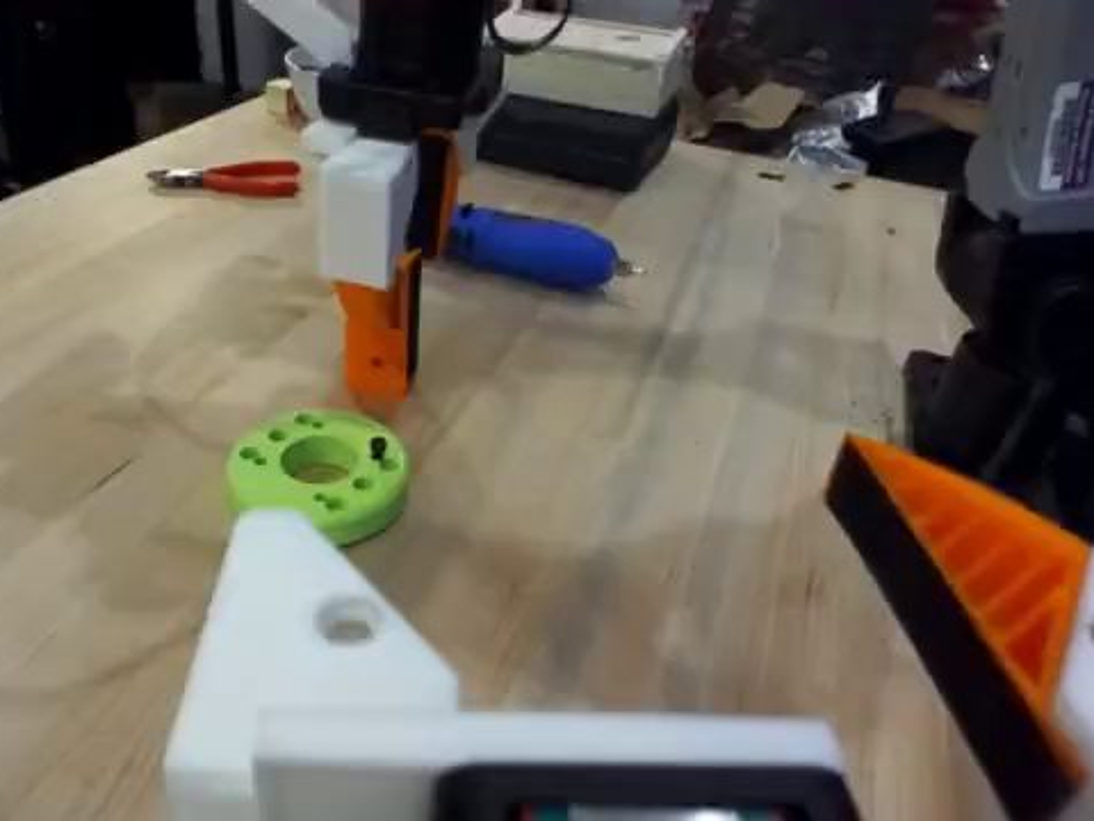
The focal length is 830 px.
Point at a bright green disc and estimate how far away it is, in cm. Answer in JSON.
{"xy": [317, 464], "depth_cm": 43.0}
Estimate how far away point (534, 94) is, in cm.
81.2
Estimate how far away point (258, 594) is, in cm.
13.7
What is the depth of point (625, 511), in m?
0.425
